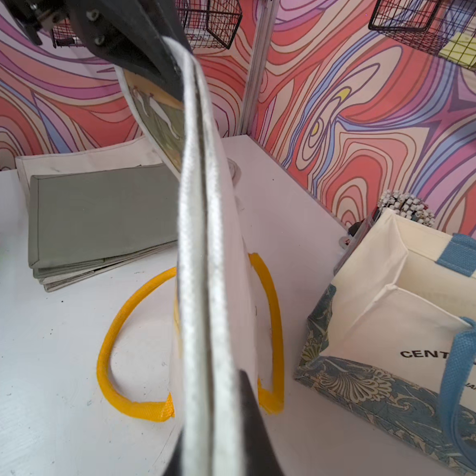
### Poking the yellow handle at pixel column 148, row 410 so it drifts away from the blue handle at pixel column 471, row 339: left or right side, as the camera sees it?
right

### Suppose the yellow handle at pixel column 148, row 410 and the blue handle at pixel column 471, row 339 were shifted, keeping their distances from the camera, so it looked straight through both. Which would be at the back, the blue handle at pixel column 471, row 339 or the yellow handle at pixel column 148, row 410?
the yellow handle

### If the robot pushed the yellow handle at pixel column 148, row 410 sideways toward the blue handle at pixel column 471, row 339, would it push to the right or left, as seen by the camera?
right

